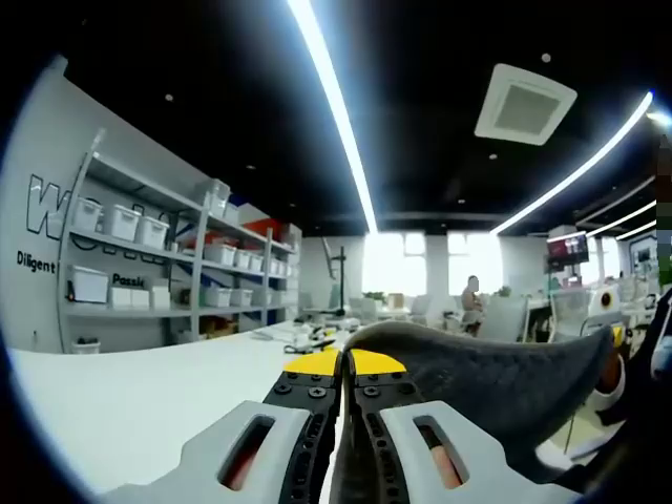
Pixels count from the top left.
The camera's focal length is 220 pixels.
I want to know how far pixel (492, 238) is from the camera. 5.30 metres
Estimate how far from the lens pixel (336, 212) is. 4.65 metres
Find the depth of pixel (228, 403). 0.40 metres
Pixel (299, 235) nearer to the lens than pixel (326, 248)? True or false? false
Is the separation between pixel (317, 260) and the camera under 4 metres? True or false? false
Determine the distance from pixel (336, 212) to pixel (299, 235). 1.24 metres
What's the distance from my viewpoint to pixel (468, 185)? 3.09 metres
